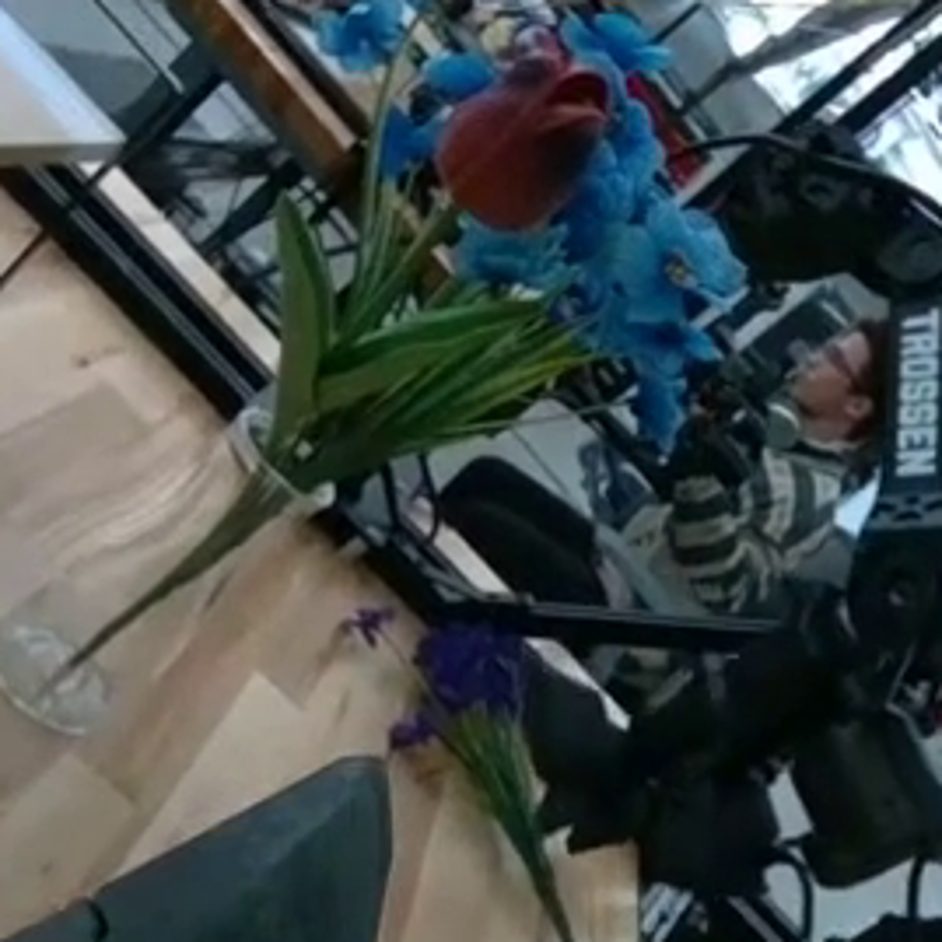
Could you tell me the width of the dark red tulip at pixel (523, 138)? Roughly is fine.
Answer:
4 centimetres
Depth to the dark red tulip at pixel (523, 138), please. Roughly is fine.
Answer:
29 centimetres
